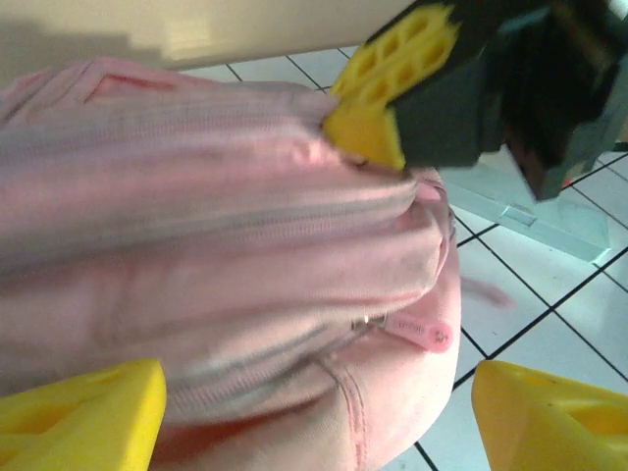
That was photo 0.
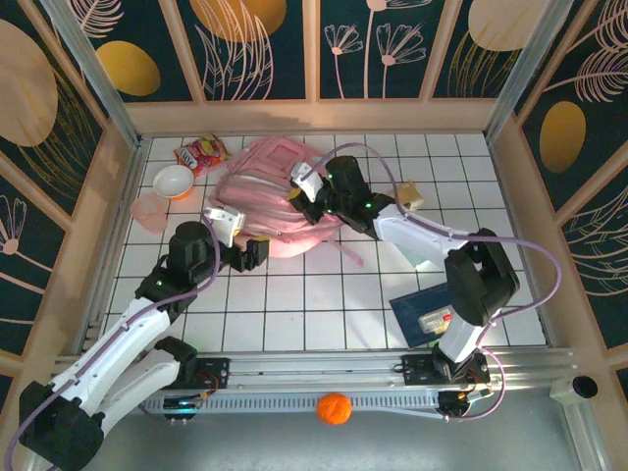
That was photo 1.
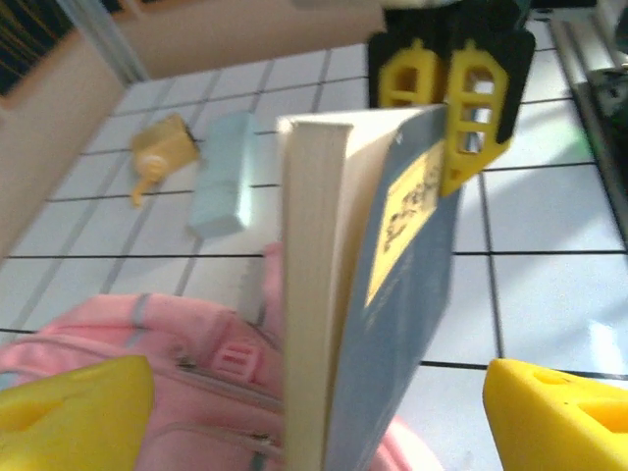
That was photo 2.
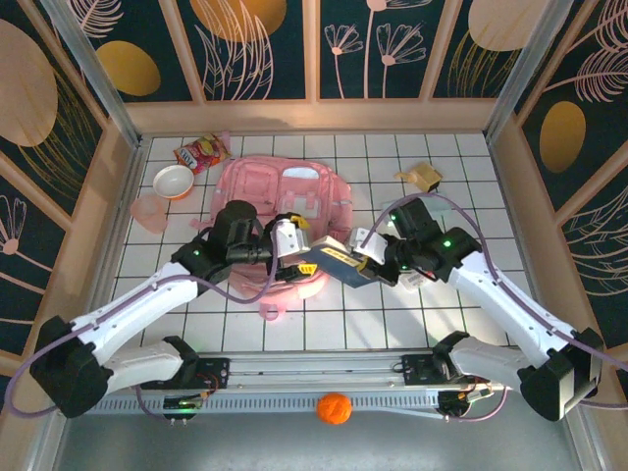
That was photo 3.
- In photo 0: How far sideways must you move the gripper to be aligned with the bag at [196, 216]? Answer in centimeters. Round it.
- left 5 cm
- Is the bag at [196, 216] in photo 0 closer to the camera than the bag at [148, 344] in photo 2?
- yes
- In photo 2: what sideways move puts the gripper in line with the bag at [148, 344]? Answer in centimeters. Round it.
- left 14 cm
